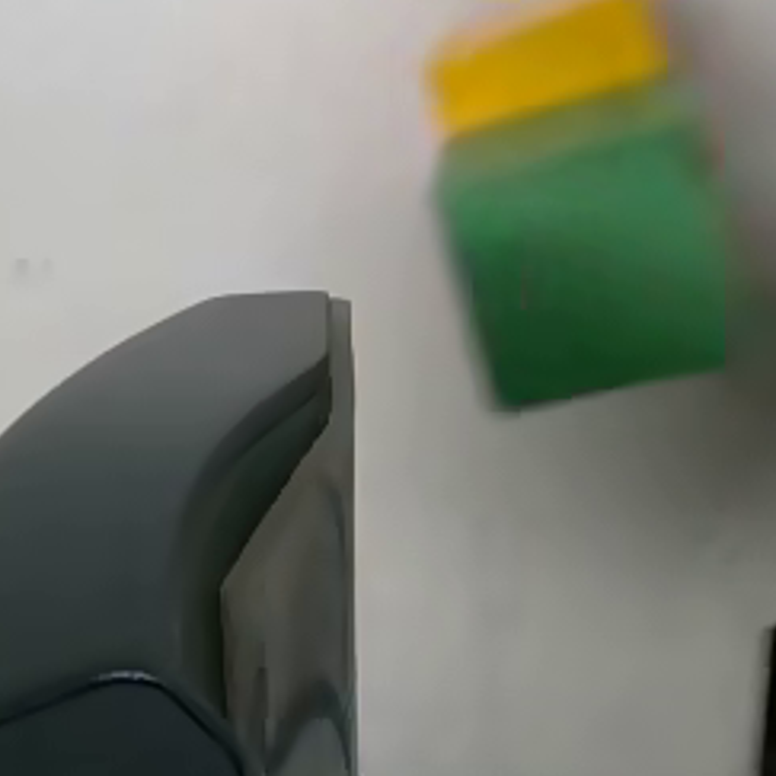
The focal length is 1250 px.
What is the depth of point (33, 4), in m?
0.301
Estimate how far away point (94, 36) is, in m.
0.302
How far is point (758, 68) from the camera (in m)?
0.279
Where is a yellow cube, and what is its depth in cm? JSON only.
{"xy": [595, 46], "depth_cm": 26.3}
